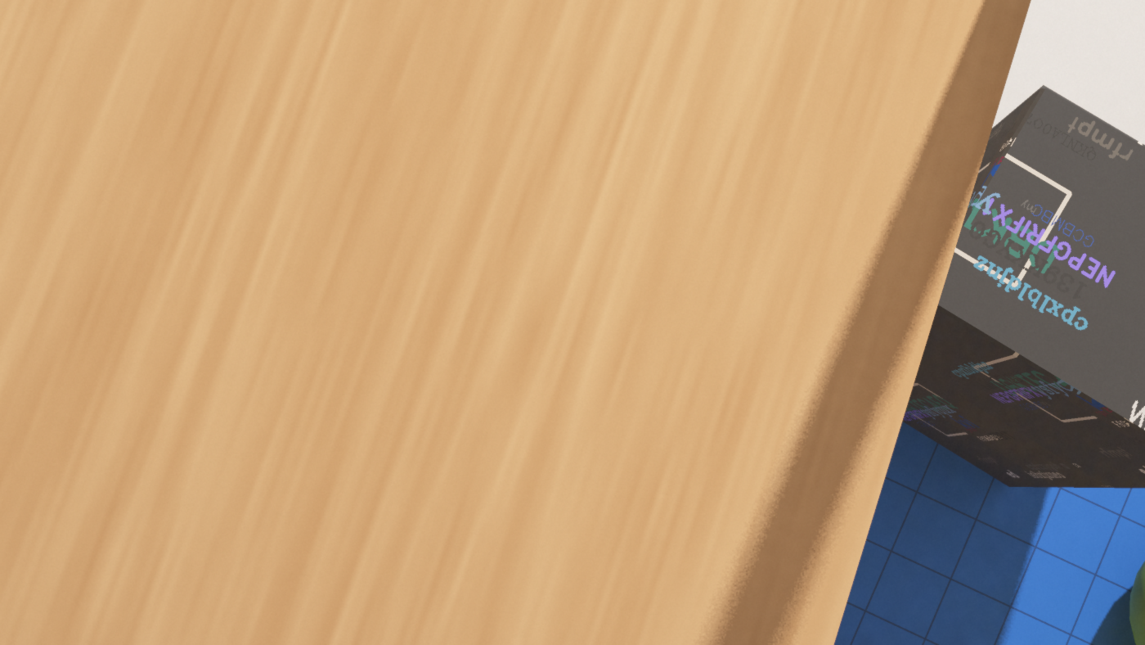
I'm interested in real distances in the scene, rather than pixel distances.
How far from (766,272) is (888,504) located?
0.279 meters

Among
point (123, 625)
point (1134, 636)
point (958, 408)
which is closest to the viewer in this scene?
point (123, 625)

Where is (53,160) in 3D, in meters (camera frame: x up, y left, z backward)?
(0.026, 0.084, -0.220)

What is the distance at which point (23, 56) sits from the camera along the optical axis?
22.2 centimetres

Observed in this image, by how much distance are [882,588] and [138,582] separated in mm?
318

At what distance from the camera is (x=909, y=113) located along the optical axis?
0.221 meters

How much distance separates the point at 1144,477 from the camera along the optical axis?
0.353m

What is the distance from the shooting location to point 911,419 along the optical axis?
0.465 metres

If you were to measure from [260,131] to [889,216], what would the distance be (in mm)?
102

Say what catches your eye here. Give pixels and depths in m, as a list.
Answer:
- box [1044,308]: 0.318 m

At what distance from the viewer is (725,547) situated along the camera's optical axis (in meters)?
0.213

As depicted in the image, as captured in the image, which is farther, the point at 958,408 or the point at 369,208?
the point at 958,408

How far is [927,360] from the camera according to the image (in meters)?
0.373

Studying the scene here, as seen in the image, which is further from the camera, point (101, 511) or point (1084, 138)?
point (1084, 138)

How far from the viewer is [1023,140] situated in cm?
32.3

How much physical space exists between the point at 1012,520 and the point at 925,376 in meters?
0.112

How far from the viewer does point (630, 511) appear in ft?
0.700

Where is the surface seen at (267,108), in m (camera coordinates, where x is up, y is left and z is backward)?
(0.035, 0.049, -0.221)
